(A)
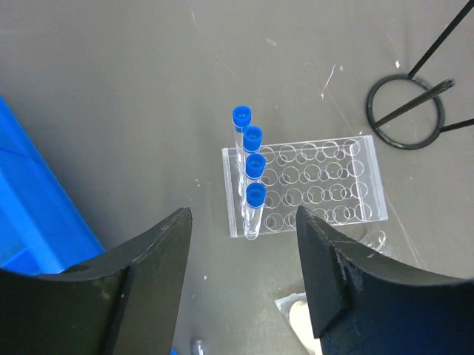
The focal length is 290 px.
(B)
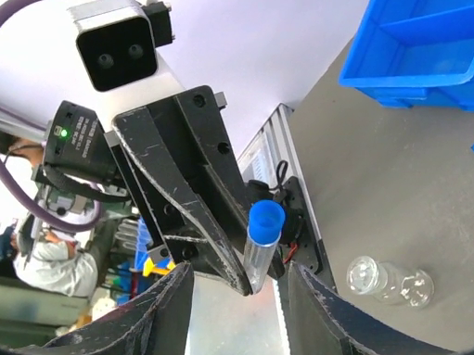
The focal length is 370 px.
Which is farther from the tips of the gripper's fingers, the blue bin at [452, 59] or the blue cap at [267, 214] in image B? The blue bin
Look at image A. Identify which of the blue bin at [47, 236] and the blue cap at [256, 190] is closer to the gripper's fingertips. The blue cap
